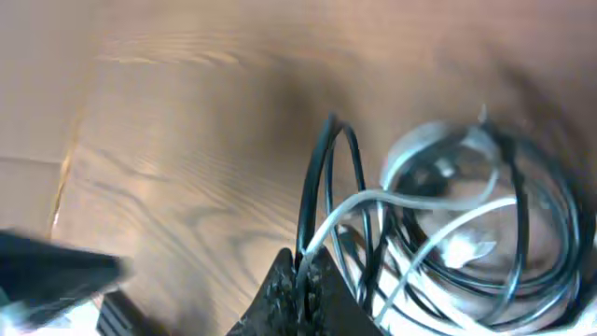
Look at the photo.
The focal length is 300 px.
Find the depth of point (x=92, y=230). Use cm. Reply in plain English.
In this image, the depth of point (x=92, y=230) is roughly 58 cm.

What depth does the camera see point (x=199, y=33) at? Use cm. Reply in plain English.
Point (x=199, y=33) appears at a camera distance of 45 cm.

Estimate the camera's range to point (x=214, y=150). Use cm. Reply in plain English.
Measured from the camera, point (x=214, y=150) is 40 cm away.

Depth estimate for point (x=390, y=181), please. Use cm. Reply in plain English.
Judging by eye, point (x=390, y=181) is 25 cm from the camera.

